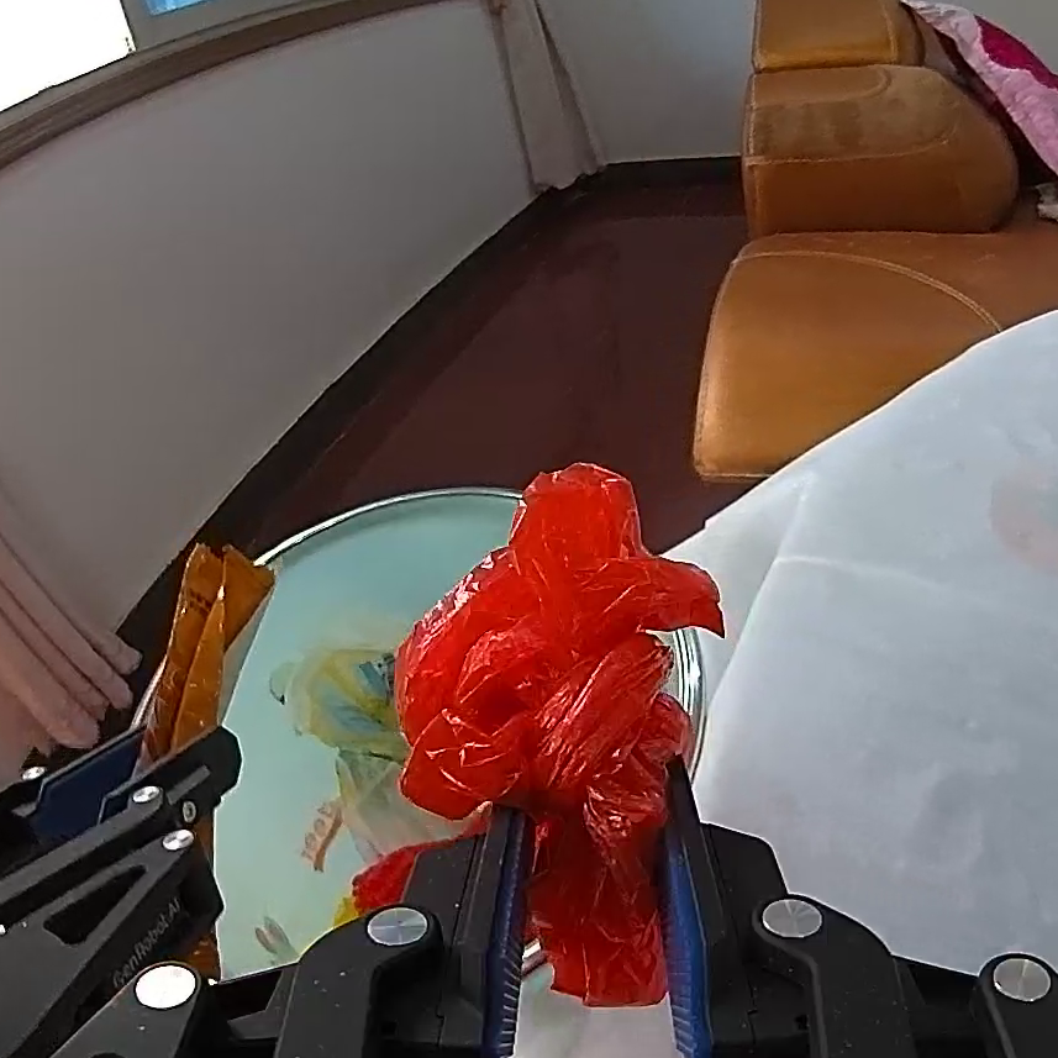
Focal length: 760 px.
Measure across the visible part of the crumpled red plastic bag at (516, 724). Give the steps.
Actual span ≈ 4.8 cm
Edge pixels: (396, 706), (688, 751)
Apparent span = √((688 - 396)² + (751 - 706)²) = 295 px
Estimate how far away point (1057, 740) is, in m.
0.176
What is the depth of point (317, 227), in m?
1.429
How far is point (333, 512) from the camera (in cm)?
142.0
